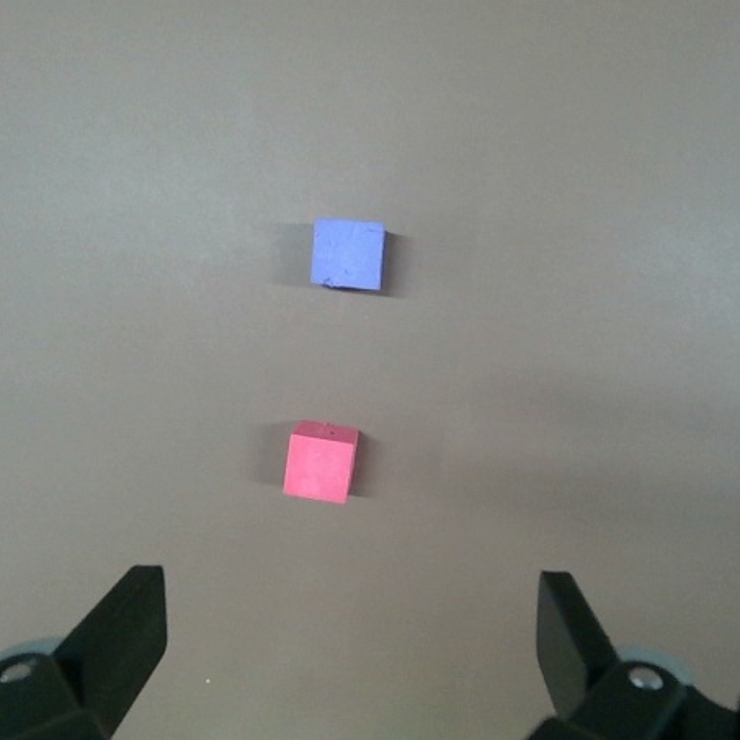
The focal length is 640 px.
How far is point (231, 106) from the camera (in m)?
0.60
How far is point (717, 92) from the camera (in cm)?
59.8
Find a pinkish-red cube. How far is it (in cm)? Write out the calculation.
Position in the image: (319, 466)
Endpoints: (289, 456), (353, 466)
Size in pixels = √((353 - 289)² + (466 - 456)²) = 65 px
True size ≈ 6.1 cm
Distance = focal length × true size / size in pixels = 640 × 6.1 / 65 = 60.1 cm
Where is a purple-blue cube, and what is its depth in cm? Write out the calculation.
Position in the image: (348, 245)
Endpoints: (313, 251), (383, 257)
Size in pixels = √((383 - 313)² + (257 - 251)²) = 70 px
True size ≈ 6.2 cm
Distance = focal length × true size / size in pixels = 640 × 6.2 / 70 = 56.7 cm
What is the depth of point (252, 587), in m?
0.67
